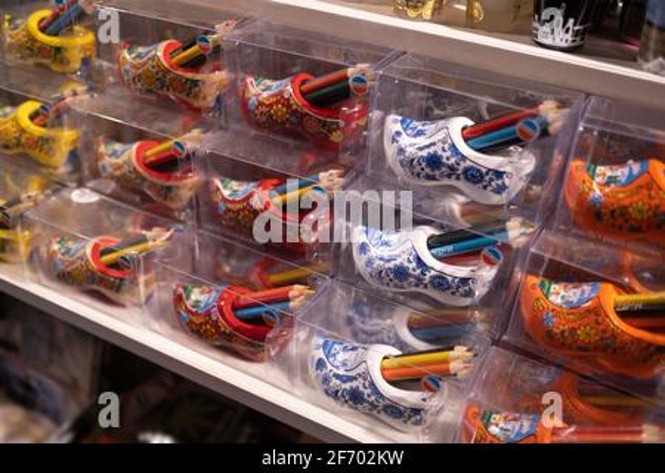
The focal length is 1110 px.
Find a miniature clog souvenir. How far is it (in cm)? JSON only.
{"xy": [418, 266], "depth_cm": 73.4}
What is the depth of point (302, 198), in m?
0.776
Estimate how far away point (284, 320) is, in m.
0.780
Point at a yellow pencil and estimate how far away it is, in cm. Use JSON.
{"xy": [424, 359], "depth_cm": 72.9}
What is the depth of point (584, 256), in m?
0.713
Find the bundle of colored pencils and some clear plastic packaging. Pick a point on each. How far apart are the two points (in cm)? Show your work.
Bundle of colored pencils: at (478, 237), depth ≈ 71.8 cm
Clear plastic packaging: at (445, 147), depth ≈ 71.2 cm
Gap in the image plane ≈ 6.2 cm
Depth gap = 71.8 − 71.2 = 0.6 cm
Distance = √(gap in the image plane² + depth gap²) = √(6.2² + 0.6²) = 6.2 cm
